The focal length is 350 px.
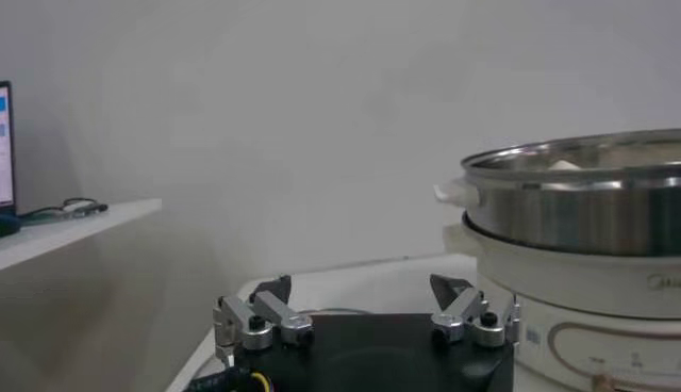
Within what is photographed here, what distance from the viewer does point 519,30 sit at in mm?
643

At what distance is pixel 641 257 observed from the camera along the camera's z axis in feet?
0.865

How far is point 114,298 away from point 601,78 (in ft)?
3.609

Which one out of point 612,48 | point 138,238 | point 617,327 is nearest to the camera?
point 617,327

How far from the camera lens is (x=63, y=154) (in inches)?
27.97

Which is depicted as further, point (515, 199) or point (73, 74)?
point (73, 74)

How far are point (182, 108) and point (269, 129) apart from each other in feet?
0.582

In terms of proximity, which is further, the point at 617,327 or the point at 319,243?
the point at 319,243

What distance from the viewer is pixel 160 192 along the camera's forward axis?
2.365 ft

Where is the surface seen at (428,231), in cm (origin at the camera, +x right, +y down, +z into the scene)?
(17.5, 6.7, 72.6)

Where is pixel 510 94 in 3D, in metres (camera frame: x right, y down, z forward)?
(0.318, -0.201, 0.665)

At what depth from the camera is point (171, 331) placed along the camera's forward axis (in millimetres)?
784

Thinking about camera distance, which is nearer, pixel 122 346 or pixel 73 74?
pixel 73 74

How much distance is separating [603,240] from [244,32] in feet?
2.130

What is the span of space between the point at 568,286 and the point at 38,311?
3.341 ft

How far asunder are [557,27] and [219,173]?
70.2 cm

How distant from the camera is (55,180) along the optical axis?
72.1 cm

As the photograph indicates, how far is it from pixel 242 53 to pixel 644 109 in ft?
2.545

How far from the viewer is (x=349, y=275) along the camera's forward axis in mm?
697

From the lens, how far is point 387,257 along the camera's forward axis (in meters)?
0.739

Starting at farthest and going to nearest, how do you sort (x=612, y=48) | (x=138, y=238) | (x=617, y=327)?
(x=138, y=238) → (x=612, y=48) → (x=617, y=327)

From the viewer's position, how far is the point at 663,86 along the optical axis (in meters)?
0.651

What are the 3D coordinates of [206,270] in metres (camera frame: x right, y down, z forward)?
(-0.296, 0.152, 0.753)
